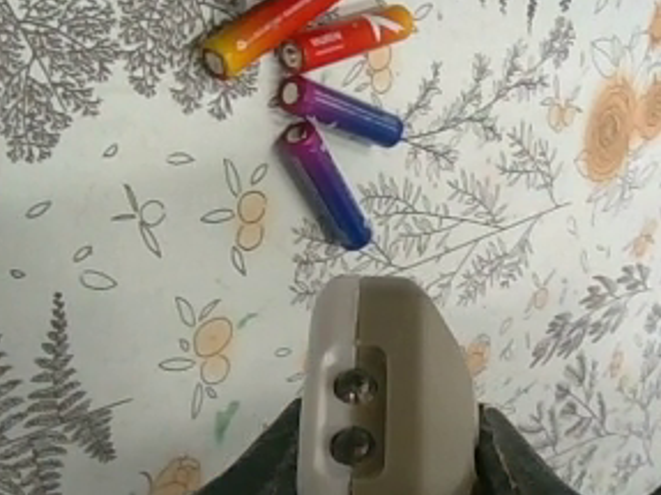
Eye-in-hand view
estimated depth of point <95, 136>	0.21 meters
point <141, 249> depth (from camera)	0.23 meters
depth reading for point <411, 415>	0.10 meters
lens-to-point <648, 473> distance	0.53 meters
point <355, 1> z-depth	0.26 meters
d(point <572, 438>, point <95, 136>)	0.31 meters
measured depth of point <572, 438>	0.43 meters
